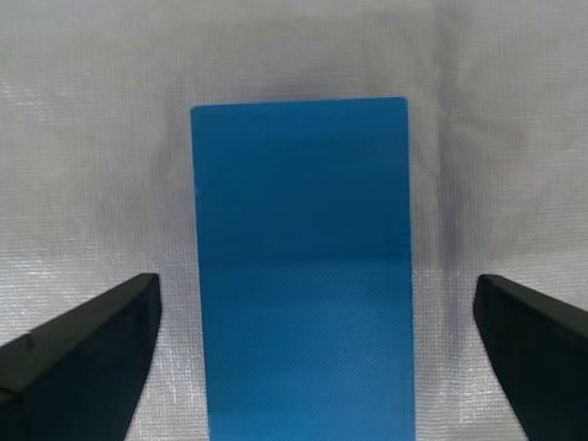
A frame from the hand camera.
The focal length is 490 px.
[INFO] farther of the point at 579,424 and the pale table near 15,100: the pale table near 15,100
[INFO] the blue block near 303,297 camera depth: 3.5 inches
[INFO] distance camera to the point at 493,107: 4.8 inches
[INFO] farther from camera (the point at 44,150 vs the point at 143,328): the point at 44,150
[INFO] the point at 326,11 depth (from camera): 4.6 inches
[INFO] spatial distance the point at 493,107 to the blue block near 303,297: 2.8 inches
[INFO] Euclidean the point at 44,150–the pale table near 15,100: 0.6 inches
[INFO] the point at 326,11 to the point at 146,110 straight line: 2.0 inches
